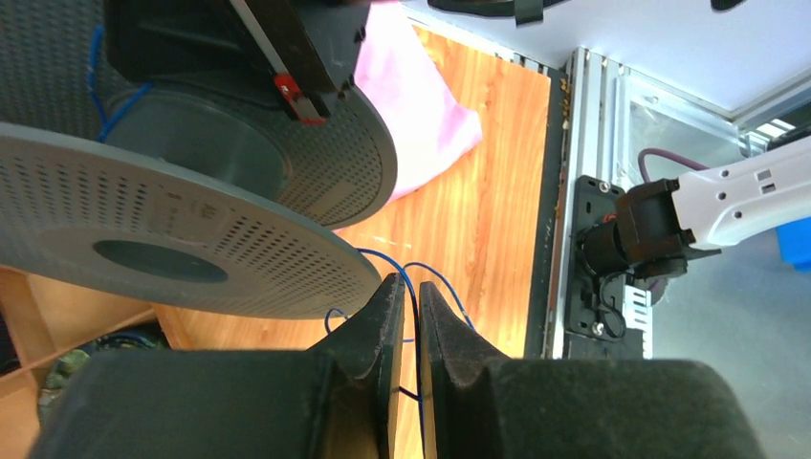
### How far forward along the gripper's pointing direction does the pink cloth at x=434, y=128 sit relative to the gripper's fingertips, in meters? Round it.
About 0.31 meters.

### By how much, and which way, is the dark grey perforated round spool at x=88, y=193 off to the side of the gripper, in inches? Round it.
Left 4 inches.

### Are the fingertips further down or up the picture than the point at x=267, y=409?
Up.

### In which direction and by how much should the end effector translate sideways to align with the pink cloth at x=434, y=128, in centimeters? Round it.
Right 2 centimeters.

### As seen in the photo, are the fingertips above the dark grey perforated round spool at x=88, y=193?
No.

